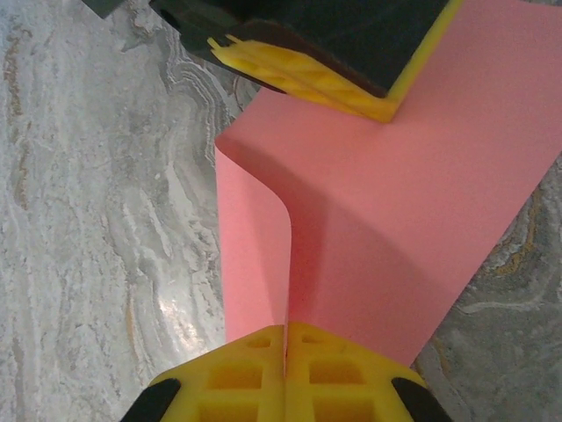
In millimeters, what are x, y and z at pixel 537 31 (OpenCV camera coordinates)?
(83, -58, 110)

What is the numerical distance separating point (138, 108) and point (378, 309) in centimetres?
13.2

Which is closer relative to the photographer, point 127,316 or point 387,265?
point 387,265

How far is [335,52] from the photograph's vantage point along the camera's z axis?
6.7cm

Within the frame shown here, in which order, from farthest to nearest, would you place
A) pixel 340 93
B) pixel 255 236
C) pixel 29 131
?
pixel 29 131, pixel 255 236, pixel 340 93

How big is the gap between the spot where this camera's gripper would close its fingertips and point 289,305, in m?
0.020

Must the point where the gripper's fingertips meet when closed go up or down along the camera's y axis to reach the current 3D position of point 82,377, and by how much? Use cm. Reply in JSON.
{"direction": "down", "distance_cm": 2.9}

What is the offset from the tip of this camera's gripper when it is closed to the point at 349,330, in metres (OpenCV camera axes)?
(0.020, 0.001, 0.013)

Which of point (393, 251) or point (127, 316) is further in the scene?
point (127, 316)

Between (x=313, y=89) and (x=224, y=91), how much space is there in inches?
2.27

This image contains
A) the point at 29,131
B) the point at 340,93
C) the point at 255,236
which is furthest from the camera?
the point at 29,131

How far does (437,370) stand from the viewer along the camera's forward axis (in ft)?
0.320

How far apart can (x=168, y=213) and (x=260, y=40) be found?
8.6 cm

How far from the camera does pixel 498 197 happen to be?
10.2 cm

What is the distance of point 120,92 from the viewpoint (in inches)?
6.32

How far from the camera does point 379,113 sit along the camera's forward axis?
0.103 meters

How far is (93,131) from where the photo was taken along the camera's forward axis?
6.29 inches

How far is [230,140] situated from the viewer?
0.134 meters

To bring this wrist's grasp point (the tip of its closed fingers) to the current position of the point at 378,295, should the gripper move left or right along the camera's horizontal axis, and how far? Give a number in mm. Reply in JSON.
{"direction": "right", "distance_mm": 29}

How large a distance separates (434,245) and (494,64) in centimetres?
6.3

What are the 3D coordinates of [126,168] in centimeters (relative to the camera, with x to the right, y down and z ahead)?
(-6.8, -1.9, 14.9)

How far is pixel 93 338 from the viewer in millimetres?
134

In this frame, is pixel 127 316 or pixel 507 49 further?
pixel 127 316

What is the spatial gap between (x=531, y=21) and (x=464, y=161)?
5.3 centimetres

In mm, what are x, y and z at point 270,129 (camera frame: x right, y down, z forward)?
(-4, -31, 130)

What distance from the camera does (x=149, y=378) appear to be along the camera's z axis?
0.123 metres

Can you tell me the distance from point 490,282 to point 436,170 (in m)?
0.037
